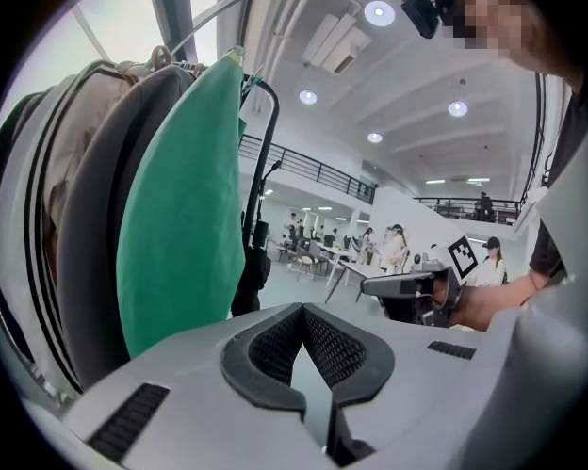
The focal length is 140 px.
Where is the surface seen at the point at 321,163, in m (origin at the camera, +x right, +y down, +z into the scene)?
(1.008, -2.629, 4.821)

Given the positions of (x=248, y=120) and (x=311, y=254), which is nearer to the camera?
(x=311, y=254)

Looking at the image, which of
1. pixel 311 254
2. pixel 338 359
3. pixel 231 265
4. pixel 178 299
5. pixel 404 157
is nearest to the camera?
pixel 338 359

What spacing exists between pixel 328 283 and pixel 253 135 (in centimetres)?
505.6

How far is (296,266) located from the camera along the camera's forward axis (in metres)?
3.544

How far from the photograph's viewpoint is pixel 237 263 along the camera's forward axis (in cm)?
15.5

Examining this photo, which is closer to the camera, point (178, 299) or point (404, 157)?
point (178, 299)

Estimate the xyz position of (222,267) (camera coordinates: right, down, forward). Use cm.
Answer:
(-7.2, 3.2, 13.4)

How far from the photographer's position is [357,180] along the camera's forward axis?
5.371 meters

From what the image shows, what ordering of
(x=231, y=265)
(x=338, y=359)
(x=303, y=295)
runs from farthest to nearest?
1. (x=303, y=295)
2. (x=231, y=265)
3. (x=338, y=359)

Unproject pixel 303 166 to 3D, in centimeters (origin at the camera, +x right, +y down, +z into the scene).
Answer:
(33.9, -242.3, 469.6)

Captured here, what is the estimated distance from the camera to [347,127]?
428.6 cm

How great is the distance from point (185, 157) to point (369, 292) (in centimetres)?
28.1

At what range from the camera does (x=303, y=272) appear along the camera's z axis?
332.6 cm

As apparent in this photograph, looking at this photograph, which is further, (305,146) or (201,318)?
(305,146)

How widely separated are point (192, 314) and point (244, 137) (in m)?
5.477

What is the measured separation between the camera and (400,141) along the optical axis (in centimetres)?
418.9

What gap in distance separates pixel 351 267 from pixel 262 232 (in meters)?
1.898

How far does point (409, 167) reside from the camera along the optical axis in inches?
204.49

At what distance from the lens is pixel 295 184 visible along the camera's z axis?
15.843 ft

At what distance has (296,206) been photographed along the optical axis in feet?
17.980

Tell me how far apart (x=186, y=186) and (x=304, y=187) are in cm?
513.9

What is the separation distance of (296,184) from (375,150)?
363.4 cm
